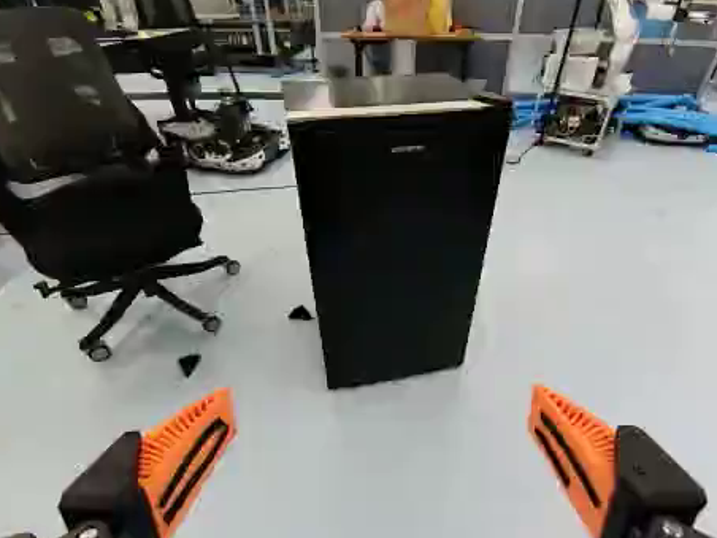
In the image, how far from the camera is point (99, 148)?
120.2cm

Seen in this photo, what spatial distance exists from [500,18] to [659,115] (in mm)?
1474

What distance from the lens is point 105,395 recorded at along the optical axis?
3.973 ft

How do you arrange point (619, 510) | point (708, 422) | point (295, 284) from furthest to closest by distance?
point (295, 284)
point (708, 422)
point (619, 510)

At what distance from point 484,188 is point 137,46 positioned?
79.89 inches

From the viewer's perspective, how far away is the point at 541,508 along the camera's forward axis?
837mm

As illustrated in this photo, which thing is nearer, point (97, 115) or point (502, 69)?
point (97, 115)

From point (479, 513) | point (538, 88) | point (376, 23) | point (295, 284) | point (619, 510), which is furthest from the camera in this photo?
point (538, 88)

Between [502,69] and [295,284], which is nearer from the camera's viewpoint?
[295,284]

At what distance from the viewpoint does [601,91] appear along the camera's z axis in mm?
2680

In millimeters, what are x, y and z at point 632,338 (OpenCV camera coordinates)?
(990, 251, 1283)

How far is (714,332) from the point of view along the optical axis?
1.290 meters

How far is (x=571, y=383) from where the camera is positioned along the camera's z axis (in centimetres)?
114.1

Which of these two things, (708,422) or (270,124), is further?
(270,124)

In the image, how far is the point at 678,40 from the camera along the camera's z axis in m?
3.067

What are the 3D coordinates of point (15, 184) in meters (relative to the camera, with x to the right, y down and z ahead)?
(-0.989, -0.237, 1.171)

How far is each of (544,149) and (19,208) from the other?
121.93 inches

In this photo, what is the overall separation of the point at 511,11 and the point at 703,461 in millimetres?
3405

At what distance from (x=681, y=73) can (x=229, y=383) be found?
4.229 metres

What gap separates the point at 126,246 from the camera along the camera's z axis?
1096 mm

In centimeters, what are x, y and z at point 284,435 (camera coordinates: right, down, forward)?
(-21.1, 47.8, 104.8)

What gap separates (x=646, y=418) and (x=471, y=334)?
582 mm

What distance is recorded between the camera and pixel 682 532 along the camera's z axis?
0.297 feet
